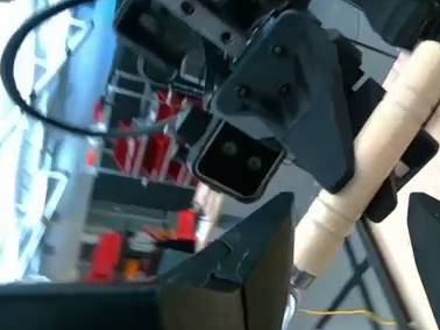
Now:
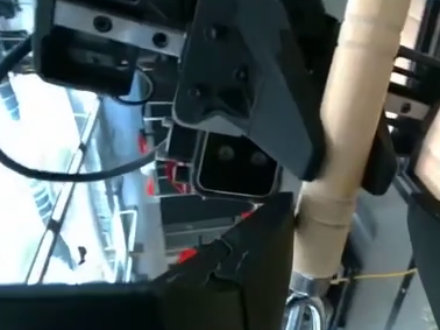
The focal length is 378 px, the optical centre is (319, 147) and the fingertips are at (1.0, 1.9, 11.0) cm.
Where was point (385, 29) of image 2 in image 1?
[424, 103]
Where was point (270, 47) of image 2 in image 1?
[325, 79]
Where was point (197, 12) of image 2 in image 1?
[269, 30]
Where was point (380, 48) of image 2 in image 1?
[415, 115]
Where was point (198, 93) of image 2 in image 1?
[242, 92]
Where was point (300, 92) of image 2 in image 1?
[343, 123]
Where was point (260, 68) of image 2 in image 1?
[309, 91]
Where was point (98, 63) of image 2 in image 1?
[163, 36]
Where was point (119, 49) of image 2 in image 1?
[184, 31]
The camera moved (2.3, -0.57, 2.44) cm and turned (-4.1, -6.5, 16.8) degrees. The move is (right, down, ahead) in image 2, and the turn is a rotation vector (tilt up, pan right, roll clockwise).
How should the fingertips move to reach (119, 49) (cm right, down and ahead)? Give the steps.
Same point in image 1: (184, 31)
Lens distortion: small
Without the rotation = (184, 31) rotated by (4.1, 6.5, -16.8) degrees = (197, 44)
Shift in x = 197 - 119 = 78 px
Pixels from centre = 197 - 319 = -122 px
Depth = (focal length · move right - pixels from centre · move ahead) / shift = (378 · 2.3 - (-122) · 2.44) / 78 = (869.4 - (-297.68)) / 78 = 1167.08 / 78 = 15.0 cm
Right of the camera = (x - centre x) · depth / focal length = (119 - 319) · 15.0 / 378 = -7.9 cm
Down from the camera = (y - centre y) · depth / focal length = (49 - 147) · 15.0 / 378 = -3.9 cm
Offset = (right, down, depth) - fingertips = (-7.9, -3.9, 15.0) - (1.0, 1.9, 11.0) = (-8.9, -5.8, 4.0) cm
Between the fingers? no
